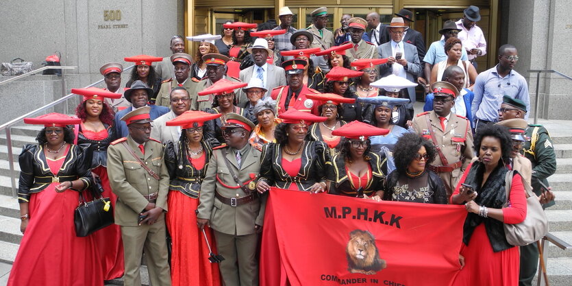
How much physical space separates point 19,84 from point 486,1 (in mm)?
13018

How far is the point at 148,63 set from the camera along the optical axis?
9.33 m

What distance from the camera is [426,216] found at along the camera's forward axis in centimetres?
550

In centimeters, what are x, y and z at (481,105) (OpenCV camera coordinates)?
(309, -59, 849)

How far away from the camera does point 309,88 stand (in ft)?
28.2

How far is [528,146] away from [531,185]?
45 centimetres

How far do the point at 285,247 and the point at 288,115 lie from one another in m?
1.48

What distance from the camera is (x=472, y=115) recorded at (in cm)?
840

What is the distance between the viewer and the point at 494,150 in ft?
16.7

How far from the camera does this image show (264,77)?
30.7 ft

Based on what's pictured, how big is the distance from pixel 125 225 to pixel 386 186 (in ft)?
9.87

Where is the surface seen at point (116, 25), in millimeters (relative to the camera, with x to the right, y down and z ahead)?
(-4551, -3169, 14477)

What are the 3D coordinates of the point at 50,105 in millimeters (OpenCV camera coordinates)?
(-4693, -737, 10719)

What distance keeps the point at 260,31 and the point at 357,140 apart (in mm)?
5075

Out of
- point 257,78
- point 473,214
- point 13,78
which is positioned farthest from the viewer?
point 13,78

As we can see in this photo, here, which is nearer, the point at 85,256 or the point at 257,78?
the point at 85,256

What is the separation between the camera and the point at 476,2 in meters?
15.8

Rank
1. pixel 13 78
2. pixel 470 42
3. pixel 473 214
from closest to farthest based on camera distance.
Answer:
pixel 473 214 → pixel 470 42 → pixel 13 78

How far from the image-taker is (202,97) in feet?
27.8

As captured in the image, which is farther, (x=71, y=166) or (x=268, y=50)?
(x=268, y=50)

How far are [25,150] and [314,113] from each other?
379 centimetres

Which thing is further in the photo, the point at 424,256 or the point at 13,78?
the point at 13,78

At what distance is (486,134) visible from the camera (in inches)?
204
